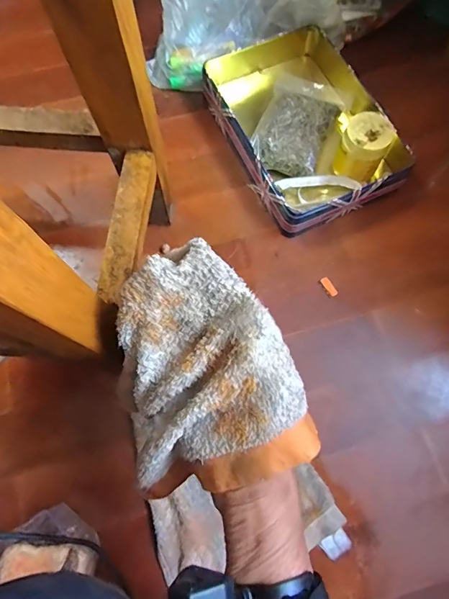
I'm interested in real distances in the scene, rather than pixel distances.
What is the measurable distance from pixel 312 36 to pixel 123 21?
44.6cm

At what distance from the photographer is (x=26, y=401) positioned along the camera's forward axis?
0.47m

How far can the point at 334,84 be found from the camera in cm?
59.8

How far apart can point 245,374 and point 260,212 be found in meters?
0.36

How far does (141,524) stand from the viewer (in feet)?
1.40

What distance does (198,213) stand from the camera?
0.55 meters

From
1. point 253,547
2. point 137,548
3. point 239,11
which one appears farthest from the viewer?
point 239,11

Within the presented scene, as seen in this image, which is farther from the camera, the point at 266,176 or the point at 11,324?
the point at 266,176

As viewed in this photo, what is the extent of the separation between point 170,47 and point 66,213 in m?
0.29

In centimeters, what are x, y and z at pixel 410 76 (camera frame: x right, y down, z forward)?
(29.2, -35.0, 63.1)

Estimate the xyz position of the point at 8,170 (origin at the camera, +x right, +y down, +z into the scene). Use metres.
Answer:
(-0.304, -0.181, 0.565)

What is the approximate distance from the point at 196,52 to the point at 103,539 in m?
0.64

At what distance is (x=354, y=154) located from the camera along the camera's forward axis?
1.679 ft

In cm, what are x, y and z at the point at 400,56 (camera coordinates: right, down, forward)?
(27.8, -38.3, 63.4)

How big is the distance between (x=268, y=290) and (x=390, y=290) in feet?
0.50

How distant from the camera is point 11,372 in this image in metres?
0.47

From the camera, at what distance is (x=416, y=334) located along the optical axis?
0.49 m

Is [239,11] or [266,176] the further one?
[239,11]

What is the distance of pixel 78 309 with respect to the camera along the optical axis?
237 millimetres

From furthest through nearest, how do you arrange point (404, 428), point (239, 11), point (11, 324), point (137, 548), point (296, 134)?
point (239, 11), point (296, 134), point (404, 428), point (137, 548), point (11, 324)

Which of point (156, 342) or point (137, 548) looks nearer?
point (156, 342)

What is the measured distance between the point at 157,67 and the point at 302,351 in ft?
1.54

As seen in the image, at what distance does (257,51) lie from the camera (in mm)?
590
